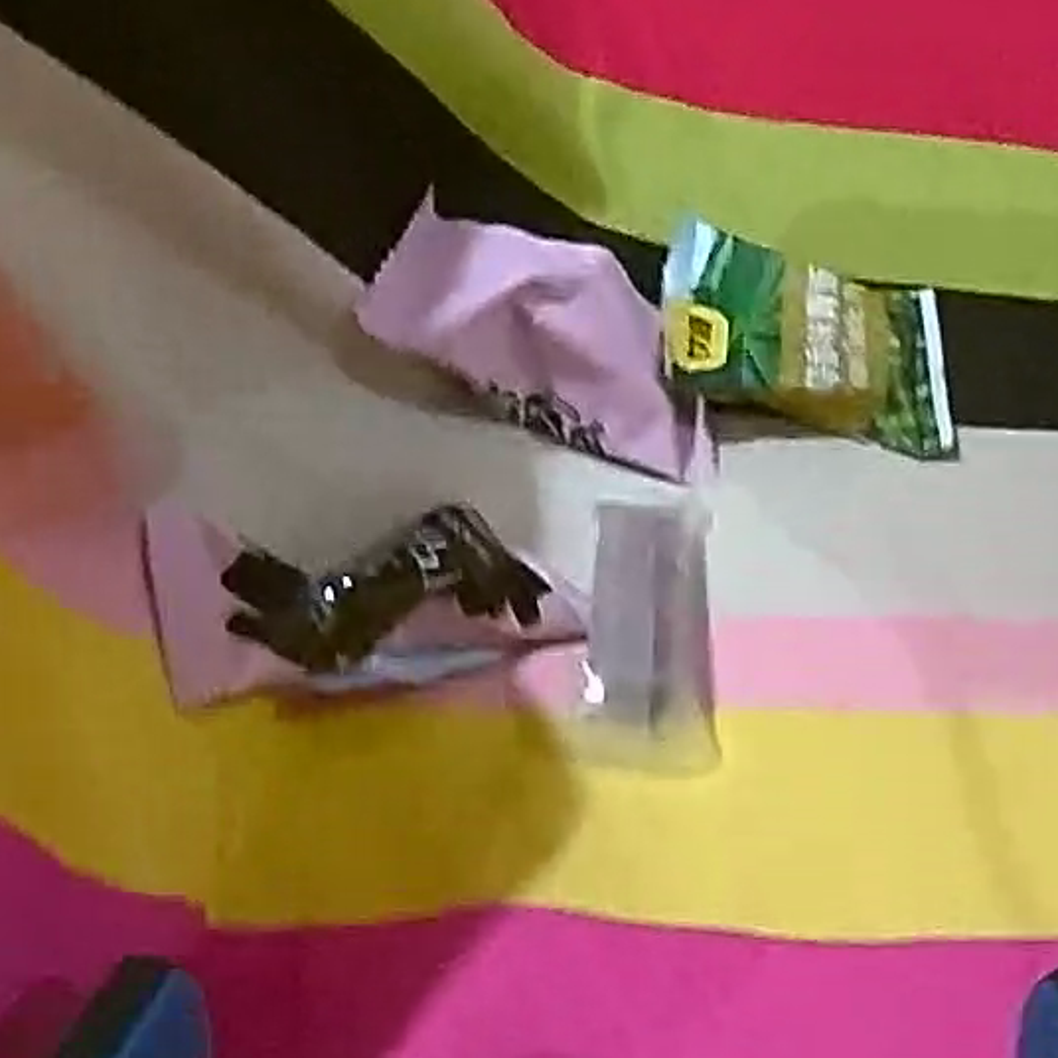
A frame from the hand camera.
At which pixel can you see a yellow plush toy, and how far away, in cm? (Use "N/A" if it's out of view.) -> N/A
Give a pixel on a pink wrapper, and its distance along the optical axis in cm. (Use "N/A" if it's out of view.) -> (x=551, y=330), 24 cm
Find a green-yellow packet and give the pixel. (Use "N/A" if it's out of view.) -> (x=818, y=340)
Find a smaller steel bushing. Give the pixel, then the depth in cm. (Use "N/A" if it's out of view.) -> N/A
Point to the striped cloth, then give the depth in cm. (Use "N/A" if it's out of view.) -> (x=828, y=824), 19 cm
